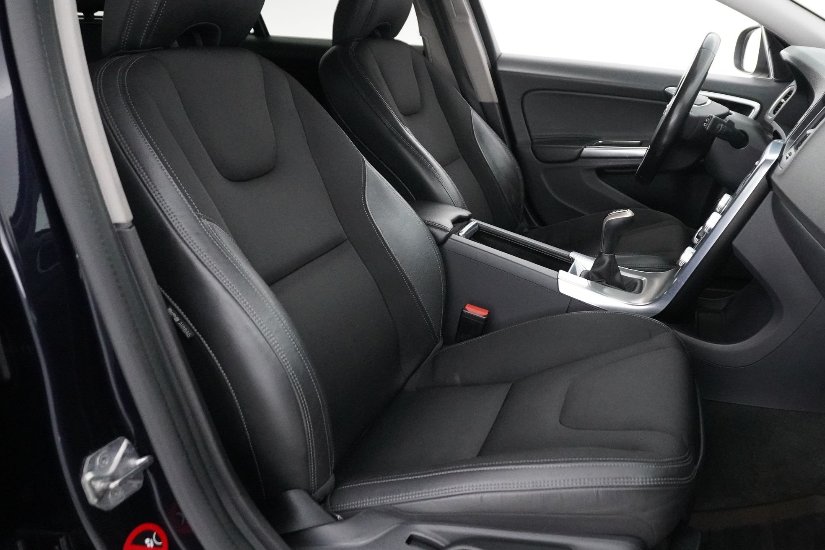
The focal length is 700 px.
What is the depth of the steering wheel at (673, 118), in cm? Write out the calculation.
Endpoints: (714, 33), (642, 184)
Physical size ~ 39.3 cm
Size in the image = sqrt((714 - 642)**2 + (184 - 33)**2) = 167 px
Distance = focal length * physical size / size in the image = 700 * 39.3 / 167 = 164.7 cm
